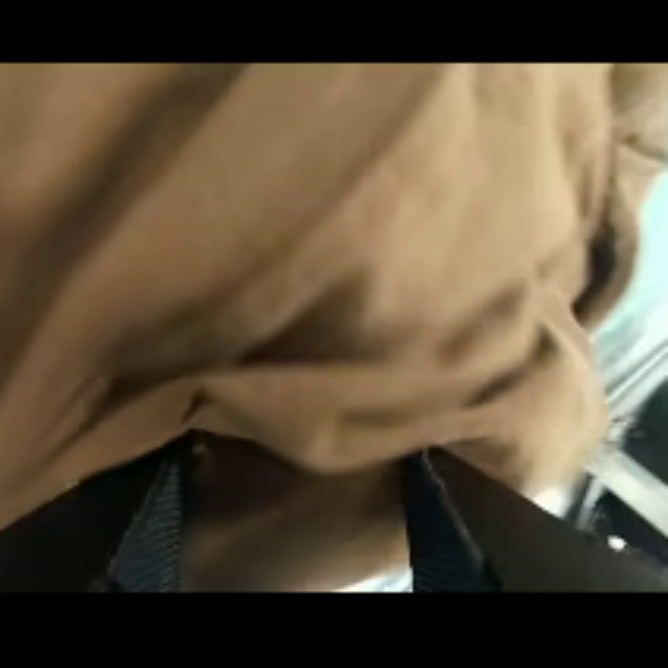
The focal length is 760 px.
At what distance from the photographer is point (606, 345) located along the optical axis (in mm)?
476

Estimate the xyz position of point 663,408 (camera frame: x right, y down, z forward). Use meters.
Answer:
(0.256, 0.058, 0.598)

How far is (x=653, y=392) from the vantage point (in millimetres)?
616

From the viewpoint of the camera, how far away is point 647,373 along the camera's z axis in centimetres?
58.2

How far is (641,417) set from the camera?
599 millimetres

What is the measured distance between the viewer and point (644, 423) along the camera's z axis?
23.31 inches

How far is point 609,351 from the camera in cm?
48.6

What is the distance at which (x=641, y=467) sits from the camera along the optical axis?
0.545 m

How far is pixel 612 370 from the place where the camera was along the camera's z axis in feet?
1.673

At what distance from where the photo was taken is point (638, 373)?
0.563 m
